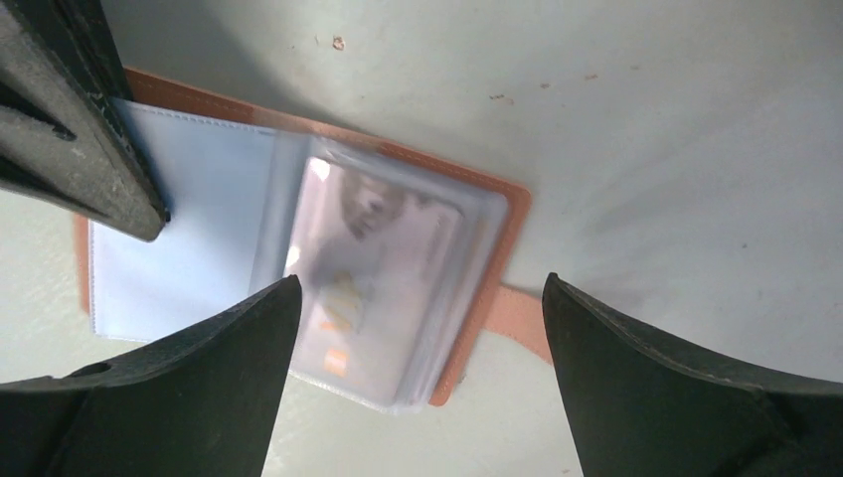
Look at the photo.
Query: In the real world, how wide is the pale VIP credit card?
Result: Probably around 5.4 cm.
